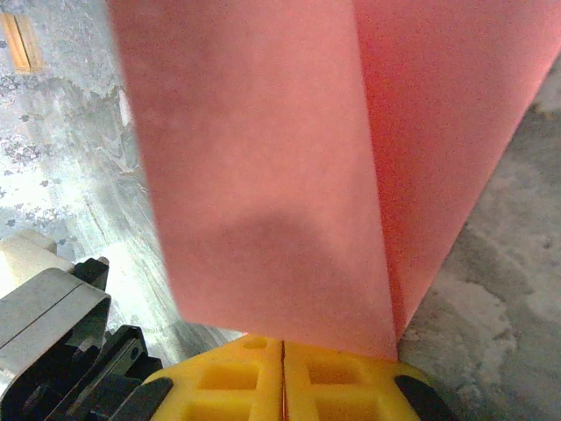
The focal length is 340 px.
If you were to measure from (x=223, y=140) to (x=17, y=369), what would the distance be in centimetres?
8.2

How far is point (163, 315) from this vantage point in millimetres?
214

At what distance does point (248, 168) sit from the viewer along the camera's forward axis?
0.07m

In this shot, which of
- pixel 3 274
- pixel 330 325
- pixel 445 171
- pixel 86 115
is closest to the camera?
pixel 445 171

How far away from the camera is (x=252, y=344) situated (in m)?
0.08

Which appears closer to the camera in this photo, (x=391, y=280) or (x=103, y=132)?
(x=391, y=280)

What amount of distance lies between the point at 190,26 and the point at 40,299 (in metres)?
0.09

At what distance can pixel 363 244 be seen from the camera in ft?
0.21

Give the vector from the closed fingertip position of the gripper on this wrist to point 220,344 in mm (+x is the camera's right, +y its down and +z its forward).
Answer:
(-27, 22, 54)

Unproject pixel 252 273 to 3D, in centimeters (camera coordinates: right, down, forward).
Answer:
(-0.7, 1.4, 7.6)

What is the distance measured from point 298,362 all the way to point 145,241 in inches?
6.15

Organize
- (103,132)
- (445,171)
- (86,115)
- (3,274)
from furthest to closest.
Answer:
(86,115)
(103,132)
(3,274)
(445,171)

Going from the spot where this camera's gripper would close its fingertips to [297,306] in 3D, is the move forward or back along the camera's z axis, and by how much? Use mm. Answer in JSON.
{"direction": "back", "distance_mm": 20}

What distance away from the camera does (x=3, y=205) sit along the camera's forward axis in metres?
0.58

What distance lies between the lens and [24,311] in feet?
0.33

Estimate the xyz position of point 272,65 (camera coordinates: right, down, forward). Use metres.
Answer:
(-0.002, -0.026, 0.061)

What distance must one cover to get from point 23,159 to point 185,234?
2.204ft

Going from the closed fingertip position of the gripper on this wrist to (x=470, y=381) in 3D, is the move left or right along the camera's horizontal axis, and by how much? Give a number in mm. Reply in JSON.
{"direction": "right", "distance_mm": 31}

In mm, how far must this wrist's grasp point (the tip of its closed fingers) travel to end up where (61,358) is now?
86

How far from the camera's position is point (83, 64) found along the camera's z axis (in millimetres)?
208

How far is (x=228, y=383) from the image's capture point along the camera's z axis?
0.239ft

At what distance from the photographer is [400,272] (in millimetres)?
61

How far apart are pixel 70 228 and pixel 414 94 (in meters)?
0.65

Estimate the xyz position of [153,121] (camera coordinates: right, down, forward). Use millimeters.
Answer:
(-29, -20, 78)

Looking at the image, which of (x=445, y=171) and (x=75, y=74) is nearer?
(x=445, y=171)

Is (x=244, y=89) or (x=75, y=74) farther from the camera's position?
(x=75, y=74)
